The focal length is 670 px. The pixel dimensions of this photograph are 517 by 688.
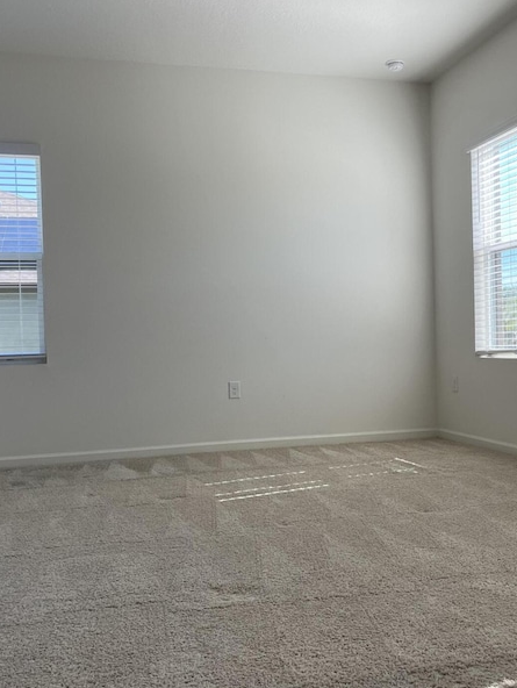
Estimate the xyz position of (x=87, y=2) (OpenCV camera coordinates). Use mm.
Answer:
(-918, -1841, 3680)

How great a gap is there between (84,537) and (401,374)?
2904 millimetres

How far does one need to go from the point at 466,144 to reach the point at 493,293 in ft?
3.45

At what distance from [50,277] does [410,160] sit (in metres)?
2.69

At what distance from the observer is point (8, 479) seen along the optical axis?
12.7ft

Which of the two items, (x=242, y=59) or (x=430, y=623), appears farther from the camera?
(x=242, y=59)

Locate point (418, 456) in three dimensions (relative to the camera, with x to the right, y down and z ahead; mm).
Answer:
(996, 696, 4106)

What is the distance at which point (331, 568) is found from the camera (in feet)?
6.83

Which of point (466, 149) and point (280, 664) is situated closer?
point (280, 664)

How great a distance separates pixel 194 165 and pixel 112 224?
2.26ft

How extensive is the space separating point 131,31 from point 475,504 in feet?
10.8

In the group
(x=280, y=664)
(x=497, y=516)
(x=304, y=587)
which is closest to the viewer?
(x=280, y=664)

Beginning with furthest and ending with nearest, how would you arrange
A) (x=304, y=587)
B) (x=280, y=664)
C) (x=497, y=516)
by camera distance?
(x=497, y=516), (x=304, y=587), (x=280, y=664)

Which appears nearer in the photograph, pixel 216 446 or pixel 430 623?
pixel 430 623

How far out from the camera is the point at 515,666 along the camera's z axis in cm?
140

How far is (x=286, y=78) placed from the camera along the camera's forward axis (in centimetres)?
472

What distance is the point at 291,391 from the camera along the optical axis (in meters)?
4.70

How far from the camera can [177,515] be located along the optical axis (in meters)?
2.88

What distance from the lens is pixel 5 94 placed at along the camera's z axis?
14.2 feet

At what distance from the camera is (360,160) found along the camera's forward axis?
191 inches

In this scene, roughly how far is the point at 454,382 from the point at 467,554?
2661 mm

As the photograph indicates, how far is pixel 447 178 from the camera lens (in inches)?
187

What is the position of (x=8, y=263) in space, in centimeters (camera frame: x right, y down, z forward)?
(-158, -51, 436)
